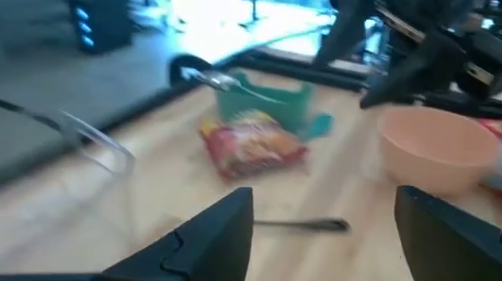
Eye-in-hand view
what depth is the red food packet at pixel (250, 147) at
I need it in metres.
0.451 metres
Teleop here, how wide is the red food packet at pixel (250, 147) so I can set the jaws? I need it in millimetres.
112 millimetres
